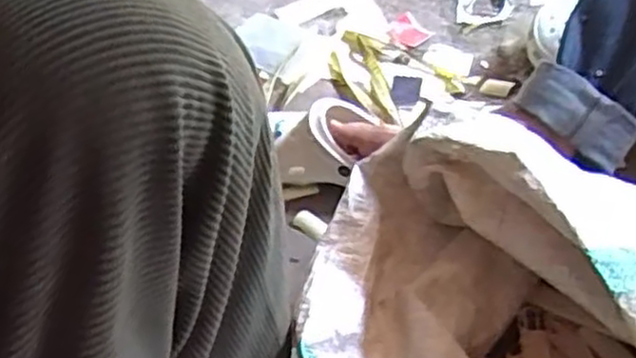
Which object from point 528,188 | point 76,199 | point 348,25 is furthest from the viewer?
point 348,25

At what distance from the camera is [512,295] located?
607 millimetres

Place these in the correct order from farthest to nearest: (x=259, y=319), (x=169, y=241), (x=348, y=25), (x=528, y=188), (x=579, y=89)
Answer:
(x=348, y=25)
(x=579, y=89)
(x=528, y=188)
(x=259, y=319)
(x=169, y=241)

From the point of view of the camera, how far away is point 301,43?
42.21 inches

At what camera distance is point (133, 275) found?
272 millimetres

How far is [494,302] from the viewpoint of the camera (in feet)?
1.966

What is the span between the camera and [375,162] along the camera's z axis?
2.266 feet

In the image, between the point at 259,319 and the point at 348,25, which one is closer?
the point at 259,319

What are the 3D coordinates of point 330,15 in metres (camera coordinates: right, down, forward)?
(0.018, -0.245, 1.131)

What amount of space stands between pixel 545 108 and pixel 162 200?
597mm

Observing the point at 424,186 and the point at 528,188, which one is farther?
the point at 424,186

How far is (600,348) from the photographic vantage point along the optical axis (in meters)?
0.585

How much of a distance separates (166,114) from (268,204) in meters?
0.145

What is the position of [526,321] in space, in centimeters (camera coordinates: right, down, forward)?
(16.2, 11.1, 60.4)

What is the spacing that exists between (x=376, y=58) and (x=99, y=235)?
2.782 ft

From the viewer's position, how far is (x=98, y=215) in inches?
9.69

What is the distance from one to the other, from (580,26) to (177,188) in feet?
2.044

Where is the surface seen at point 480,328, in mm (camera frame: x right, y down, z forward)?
(124, 115, 590)

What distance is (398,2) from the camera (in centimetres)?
113.7

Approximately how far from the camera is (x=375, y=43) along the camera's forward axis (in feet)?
3.547

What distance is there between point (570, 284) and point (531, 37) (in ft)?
1.723

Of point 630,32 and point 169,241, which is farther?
point 630,32

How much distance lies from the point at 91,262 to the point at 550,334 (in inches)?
17.29
